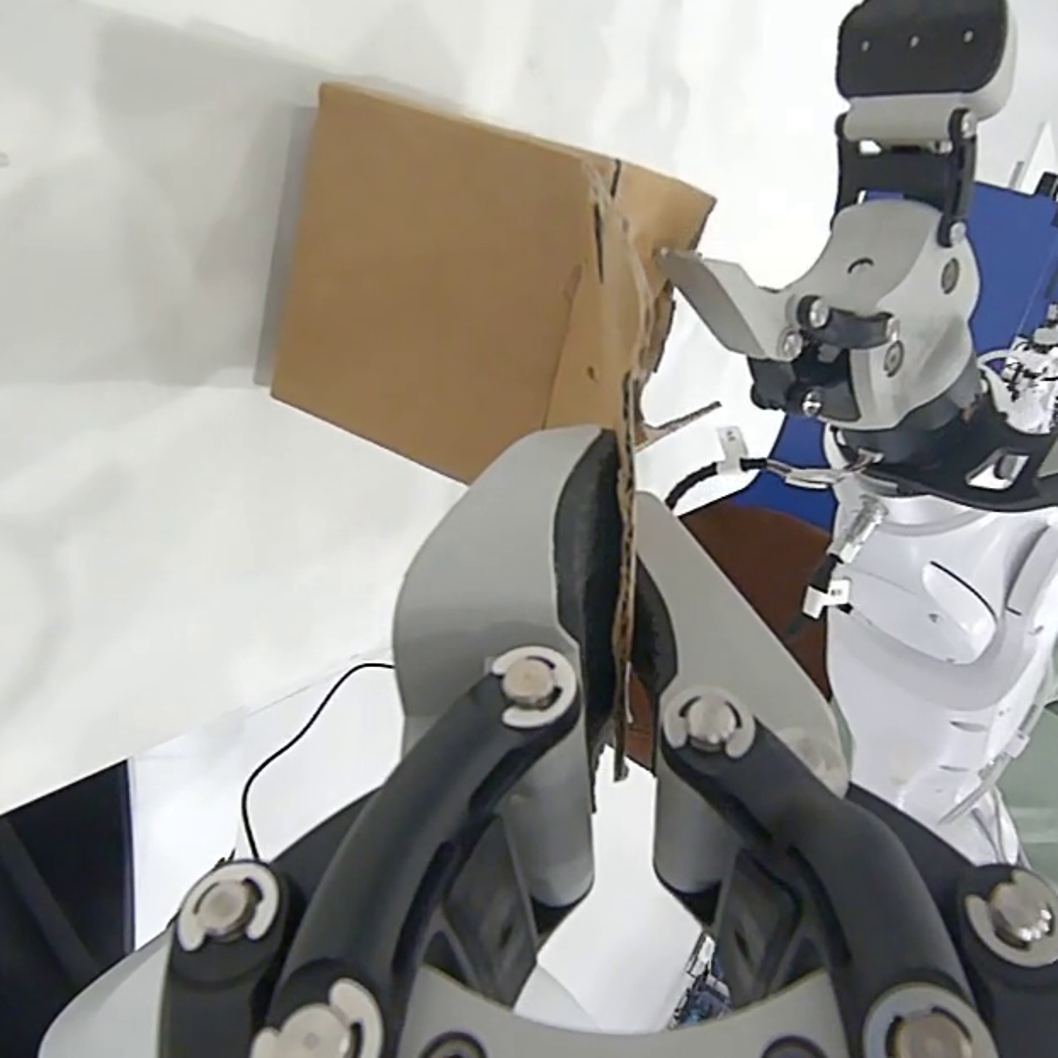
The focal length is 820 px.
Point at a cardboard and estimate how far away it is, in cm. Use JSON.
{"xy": [480, 291], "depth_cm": 18.5}
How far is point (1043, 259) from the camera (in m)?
1.03
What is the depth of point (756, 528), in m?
1.10
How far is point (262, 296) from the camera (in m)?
0.21
